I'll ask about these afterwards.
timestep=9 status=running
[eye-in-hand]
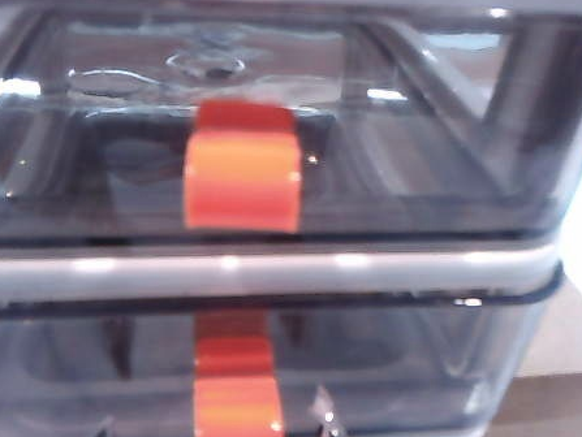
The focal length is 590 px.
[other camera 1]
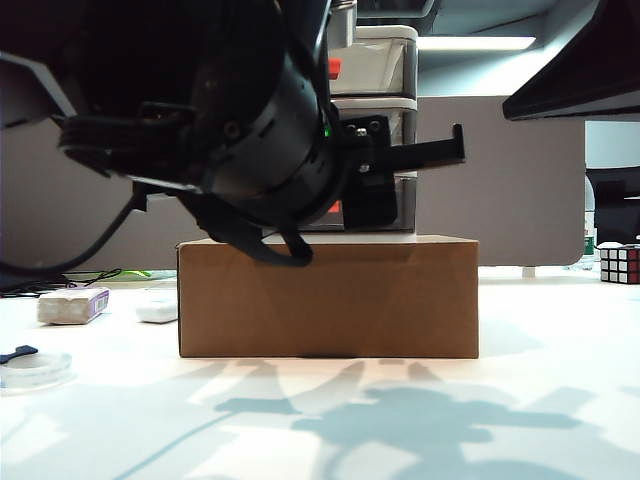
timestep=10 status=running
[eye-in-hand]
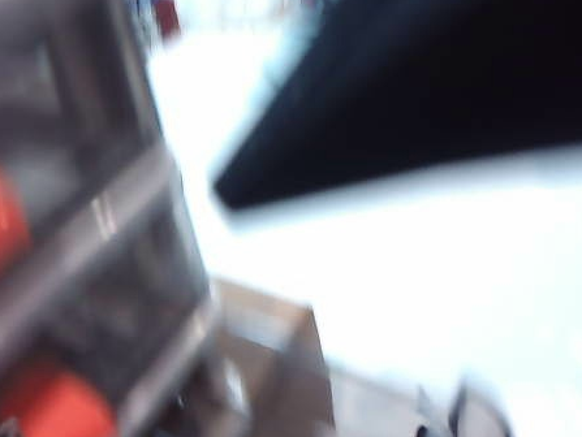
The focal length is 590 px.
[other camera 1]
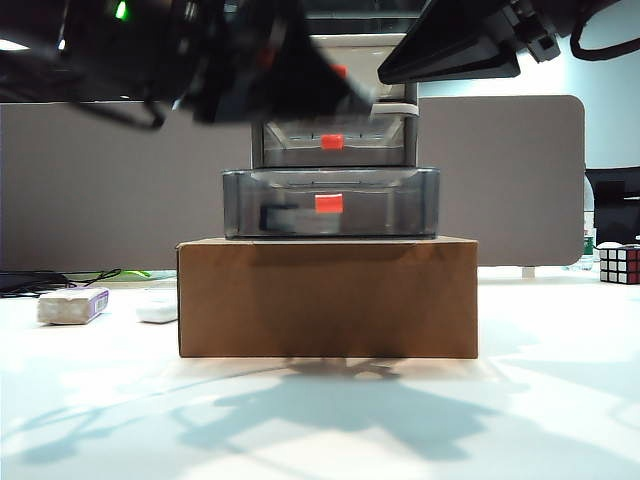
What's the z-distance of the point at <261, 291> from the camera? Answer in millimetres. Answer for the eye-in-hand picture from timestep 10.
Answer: 251
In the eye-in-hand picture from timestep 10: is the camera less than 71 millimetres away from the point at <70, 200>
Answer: nope
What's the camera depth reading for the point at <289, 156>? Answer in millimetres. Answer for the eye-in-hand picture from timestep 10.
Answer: 112
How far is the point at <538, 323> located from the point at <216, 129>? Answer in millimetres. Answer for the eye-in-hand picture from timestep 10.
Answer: 328
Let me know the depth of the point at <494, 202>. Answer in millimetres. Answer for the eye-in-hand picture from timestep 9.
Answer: 118
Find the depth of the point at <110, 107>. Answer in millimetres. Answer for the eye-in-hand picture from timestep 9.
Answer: 103
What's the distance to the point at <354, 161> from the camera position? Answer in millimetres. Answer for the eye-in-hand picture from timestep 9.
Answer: 112
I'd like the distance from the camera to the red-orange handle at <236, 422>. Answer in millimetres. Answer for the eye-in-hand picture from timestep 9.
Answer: 113
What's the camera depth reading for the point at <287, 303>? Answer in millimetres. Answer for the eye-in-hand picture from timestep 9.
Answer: 120
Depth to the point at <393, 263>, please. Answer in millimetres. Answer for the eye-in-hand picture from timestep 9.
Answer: 115
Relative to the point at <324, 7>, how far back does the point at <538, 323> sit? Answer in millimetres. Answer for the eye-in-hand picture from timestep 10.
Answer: 220
